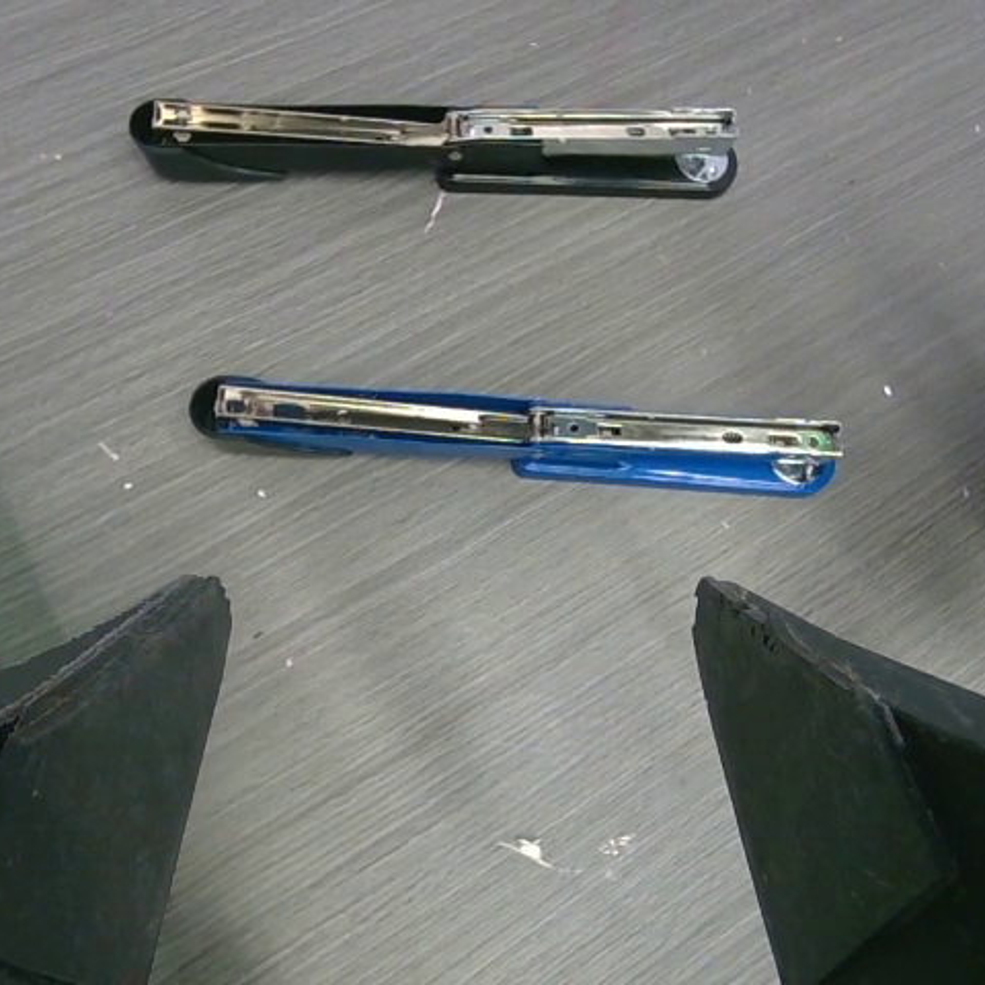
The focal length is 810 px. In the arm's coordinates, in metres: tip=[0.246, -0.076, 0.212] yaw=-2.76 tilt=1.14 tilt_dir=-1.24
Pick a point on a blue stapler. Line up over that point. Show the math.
Blue stapler: pixel (516, 427)
Going straight down, the gripper lands at: (411, 658)
Error right in the picture ≈ 0.042 m
Error up in the picture ≈ 0.095 m
Picture right, in the arm's axes = (cos(yaw), sin(yaw)) = (cos(-2.76), sin(-2.76)) = (-0.928, -0.372)
Picture up, in the arm's axes = (-sin(yaw), cos(yaw)) = (0.372, -0.928)
Move = error right * picture right + error up * picture up = 0.042 * (-0.928, -0.372) + 0.095 * (0.372, -0.928) = (-0.004, -0.104) m
New position = tip + move = (0.246, -0.076) + (-0.004, -0.104) = (0.242, -0.180) m
Length of the move = sqrt((-0.004)^2 + (-0.104)^2) = 0.104 m
Already lined up (within 0.02 m)? 0.104 >= 0.02, so no
